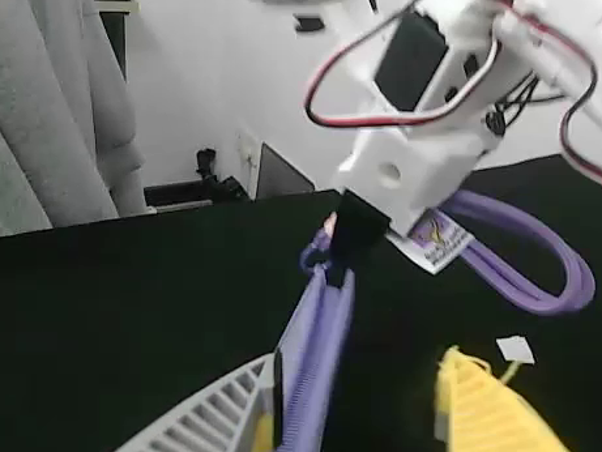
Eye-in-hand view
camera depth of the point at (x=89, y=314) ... 44 cm.
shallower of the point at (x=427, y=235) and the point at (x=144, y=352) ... The point at (x=427, y=235).
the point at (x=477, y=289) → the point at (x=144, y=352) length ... 26 cm.
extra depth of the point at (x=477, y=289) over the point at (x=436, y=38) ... 21 cm.
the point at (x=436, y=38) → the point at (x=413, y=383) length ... 23 cm.
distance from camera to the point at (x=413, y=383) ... 40 cm.
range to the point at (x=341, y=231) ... 33 cm.
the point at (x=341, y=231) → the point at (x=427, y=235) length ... 5 cm.
